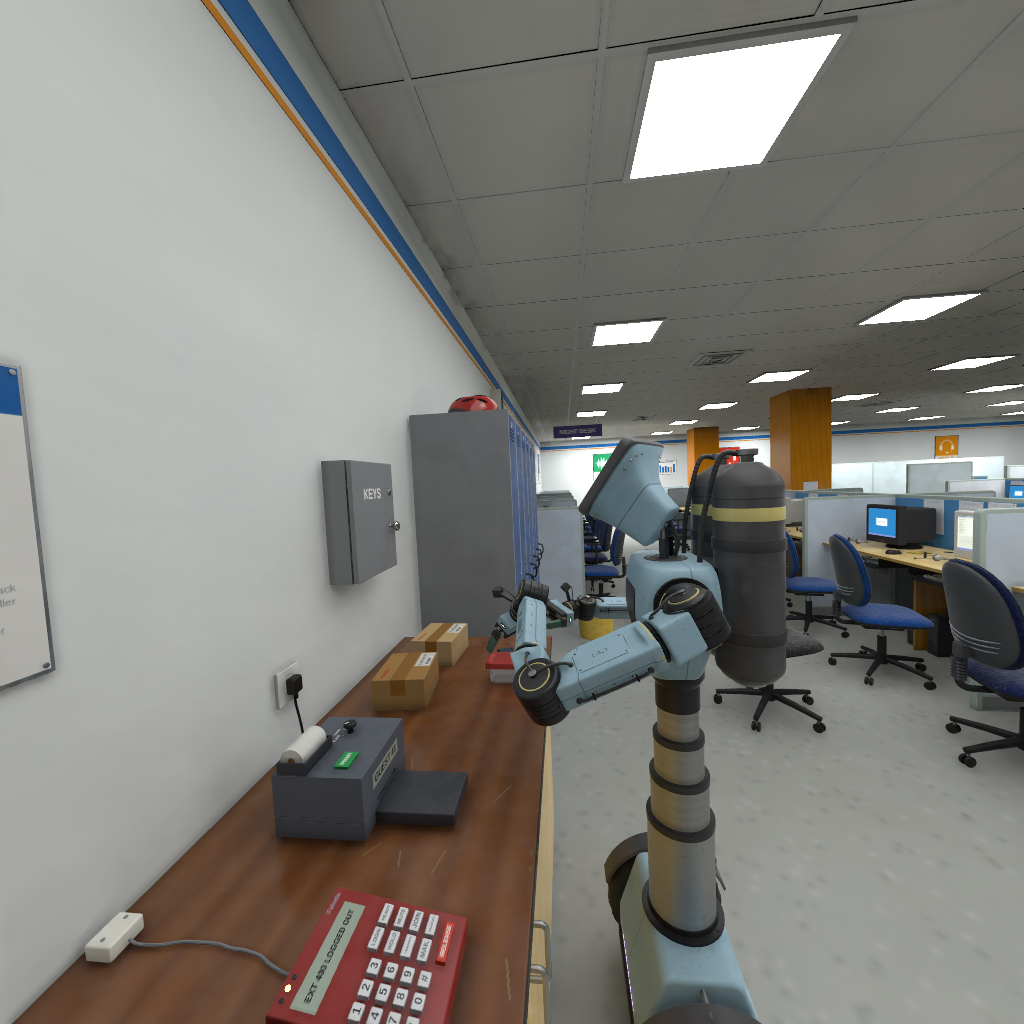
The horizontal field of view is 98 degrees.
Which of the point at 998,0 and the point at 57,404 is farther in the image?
the point at 998,0

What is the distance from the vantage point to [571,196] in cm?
206.6

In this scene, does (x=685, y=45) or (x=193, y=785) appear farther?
(x=685, y=45)

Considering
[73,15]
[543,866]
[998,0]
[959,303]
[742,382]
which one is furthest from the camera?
[742,382]

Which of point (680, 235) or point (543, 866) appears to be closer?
point (543, 866)

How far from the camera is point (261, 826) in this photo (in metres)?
0.828

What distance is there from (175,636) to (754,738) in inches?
108.69

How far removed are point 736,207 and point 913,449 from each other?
50.866 feet

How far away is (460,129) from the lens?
5.410ft

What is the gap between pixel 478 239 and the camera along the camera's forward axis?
2.392 metres

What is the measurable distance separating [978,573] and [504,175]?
2809 mm

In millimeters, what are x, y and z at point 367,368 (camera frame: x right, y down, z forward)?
(-525, -521, 1601)

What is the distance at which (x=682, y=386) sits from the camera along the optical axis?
258.87 inches

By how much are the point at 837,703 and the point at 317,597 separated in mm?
3166

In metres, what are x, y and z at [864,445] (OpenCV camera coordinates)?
(10.685, -2.016, 13.364)

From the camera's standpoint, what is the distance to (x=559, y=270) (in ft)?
9.141

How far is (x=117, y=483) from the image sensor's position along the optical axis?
686 millimetres

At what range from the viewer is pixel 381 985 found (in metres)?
0.512

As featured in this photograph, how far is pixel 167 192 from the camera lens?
79.5 cm

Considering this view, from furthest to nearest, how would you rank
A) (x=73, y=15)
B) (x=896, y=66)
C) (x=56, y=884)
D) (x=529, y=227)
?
(x=529, y=227)
(x=896, y=66)
(x=73, y=15)
(x=56, y=884)

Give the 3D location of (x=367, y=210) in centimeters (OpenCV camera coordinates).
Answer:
(-54.2, -113.0, 165.3)

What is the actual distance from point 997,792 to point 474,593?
249.6cm

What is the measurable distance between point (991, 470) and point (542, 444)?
11.453 metres
